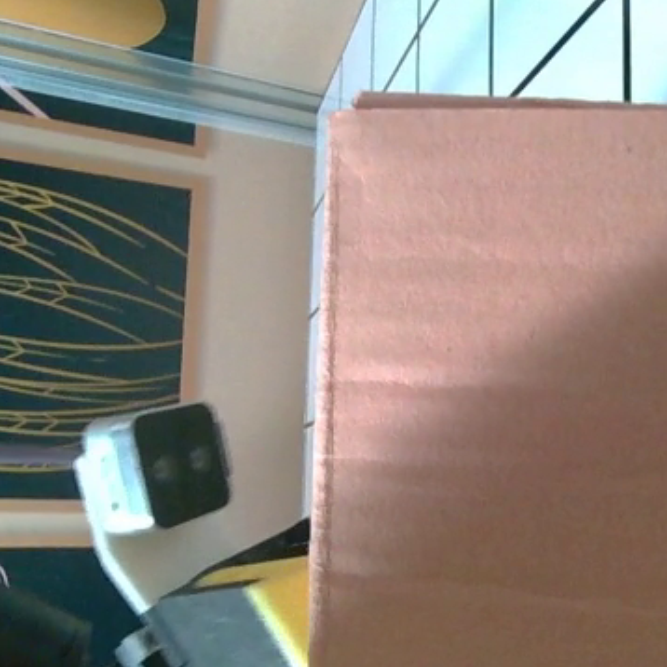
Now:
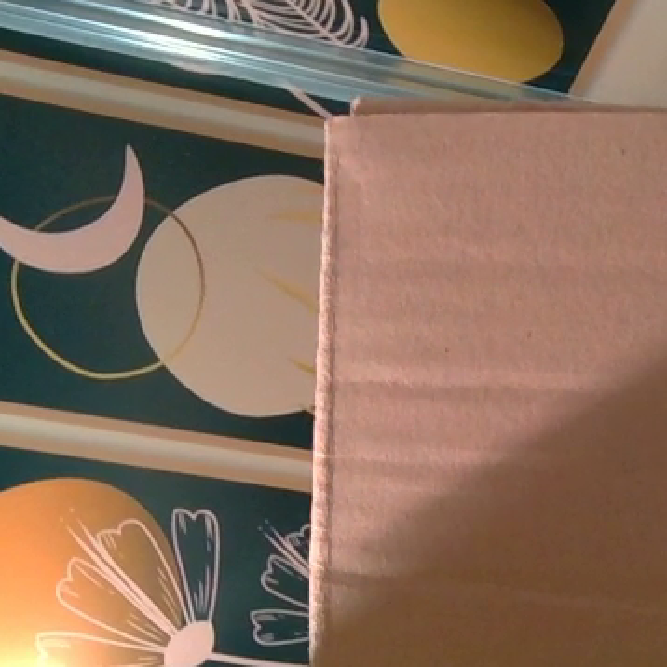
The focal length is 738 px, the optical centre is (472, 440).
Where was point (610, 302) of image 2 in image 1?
moved
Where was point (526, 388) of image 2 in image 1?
moved
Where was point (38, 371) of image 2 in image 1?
out of view
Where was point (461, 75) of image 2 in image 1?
[57, 37]
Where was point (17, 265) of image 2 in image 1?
out of view
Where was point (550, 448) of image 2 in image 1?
moved
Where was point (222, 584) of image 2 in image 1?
out of view
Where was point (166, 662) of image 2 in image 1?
out of view
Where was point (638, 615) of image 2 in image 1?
moved
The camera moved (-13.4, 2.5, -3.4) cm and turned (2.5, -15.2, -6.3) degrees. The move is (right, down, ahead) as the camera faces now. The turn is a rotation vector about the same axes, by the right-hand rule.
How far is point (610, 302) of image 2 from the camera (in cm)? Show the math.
In image 1: it moved, so can't triangulate
Depth by eye ≈ 7.5 cm
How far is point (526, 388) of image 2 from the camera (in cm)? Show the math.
In image 1: it moved, so can't triangulate
Depth by eye ≈ 7.7 cm
